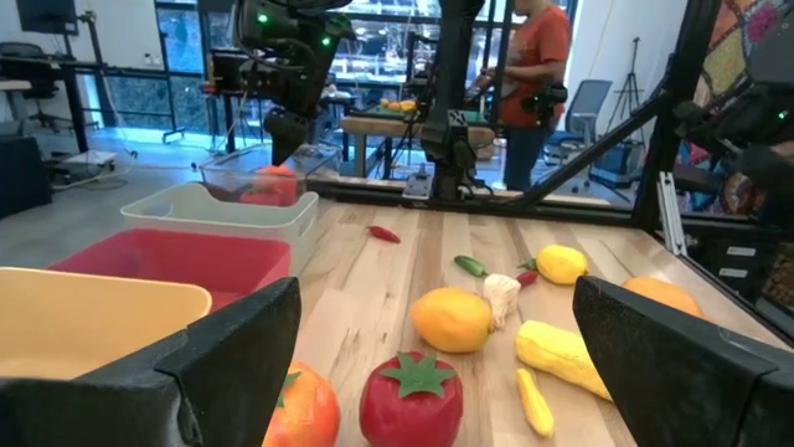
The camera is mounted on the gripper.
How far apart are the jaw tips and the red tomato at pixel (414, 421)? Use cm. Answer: 15.2 cm
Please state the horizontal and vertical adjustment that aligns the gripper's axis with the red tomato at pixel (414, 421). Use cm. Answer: left: 0.2 cm, down: 12.8 cm
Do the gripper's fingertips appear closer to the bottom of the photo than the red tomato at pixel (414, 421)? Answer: no
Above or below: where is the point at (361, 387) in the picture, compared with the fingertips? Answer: below
